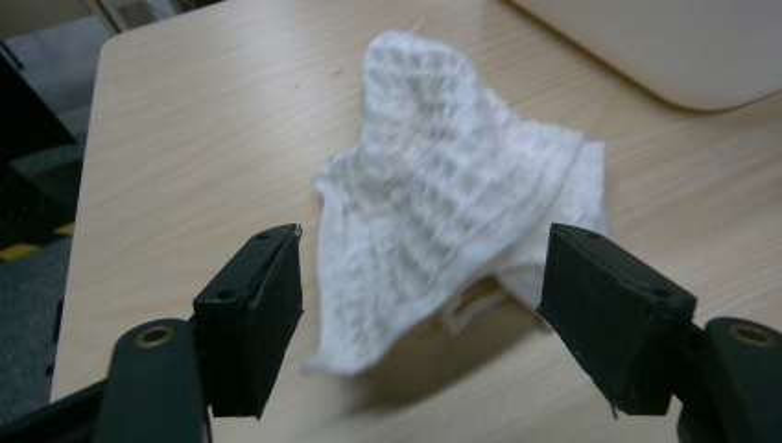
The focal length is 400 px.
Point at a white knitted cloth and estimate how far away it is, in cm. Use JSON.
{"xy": [478, 203], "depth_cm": 16.0}
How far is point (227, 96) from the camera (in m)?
0.300
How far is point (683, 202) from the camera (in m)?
0.191
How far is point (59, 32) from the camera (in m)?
2.078
